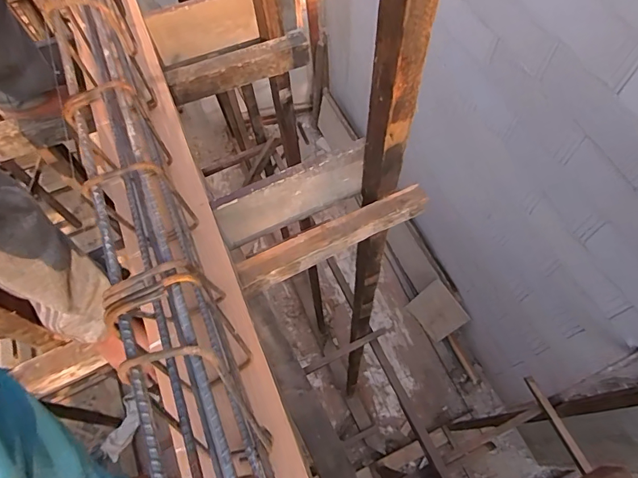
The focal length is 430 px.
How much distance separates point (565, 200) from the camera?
192.6 cm

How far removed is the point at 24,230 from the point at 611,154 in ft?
5.987

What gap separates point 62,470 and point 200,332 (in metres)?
0.317

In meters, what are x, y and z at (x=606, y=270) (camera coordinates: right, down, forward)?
(1.274, 0.140, 1.848)

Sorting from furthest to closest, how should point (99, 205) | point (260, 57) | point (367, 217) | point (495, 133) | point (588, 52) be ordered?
point (495, 133), point (588, 52), point (260, 57), point (367, 217), point (99, 205)

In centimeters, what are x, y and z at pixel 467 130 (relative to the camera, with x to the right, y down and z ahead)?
(82.7, -60.6, 235.0)

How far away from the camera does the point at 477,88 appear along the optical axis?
2.152 m

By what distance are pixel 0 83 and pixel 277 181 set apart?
0.524m

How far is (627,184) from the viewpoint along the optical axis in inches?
60.96

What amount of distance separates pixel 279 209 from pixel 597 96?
4.510ft

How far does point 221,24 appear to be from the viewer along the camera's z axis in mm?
1115

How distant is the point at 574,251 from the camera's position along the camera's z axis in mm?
2008

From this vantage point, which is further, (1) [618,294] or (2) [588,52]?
(1) [618,294]

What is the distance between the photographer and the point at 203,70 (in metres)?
1.059

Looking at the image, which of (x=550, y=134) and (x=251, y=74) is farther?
(x=550, y=134)

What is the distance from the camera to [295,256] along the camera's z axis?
824 millimetres

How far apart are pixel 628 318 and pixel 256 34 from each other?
1870 mm

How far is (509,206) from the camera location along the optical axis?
2312mm

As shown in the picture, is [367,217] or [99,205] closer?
[99,205]

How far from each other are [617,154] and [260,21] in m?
1.363

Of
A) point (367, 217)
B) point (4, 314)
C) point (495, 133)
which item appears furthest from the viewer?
point (495, 133)

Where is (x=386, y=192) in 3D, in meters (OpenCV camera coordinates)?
(0.132, -0.092, 0.834)

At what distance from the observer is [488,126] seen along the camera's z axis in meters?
2.201
